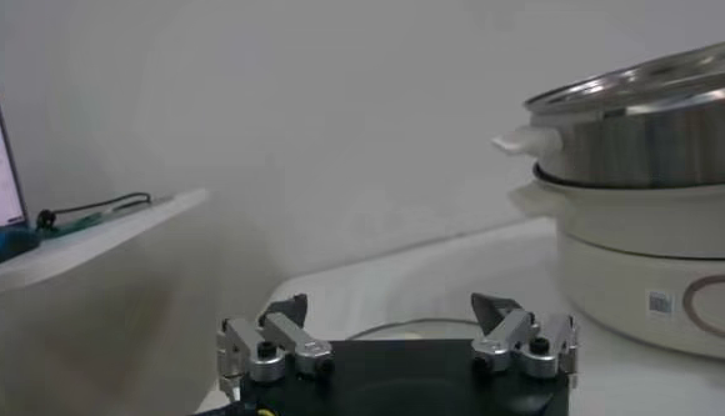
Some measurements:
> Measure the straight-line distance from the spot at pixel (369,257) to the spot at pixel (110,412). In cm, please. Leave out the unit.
68.4
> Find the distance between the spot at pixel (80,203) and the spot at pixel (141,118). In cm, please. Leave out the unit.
21.6
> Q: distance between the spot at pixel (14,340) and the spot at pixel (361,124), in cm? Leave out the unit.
87.6
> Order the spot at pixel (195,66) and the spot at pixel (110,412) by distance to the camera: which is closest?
spot at pixel (195,66)
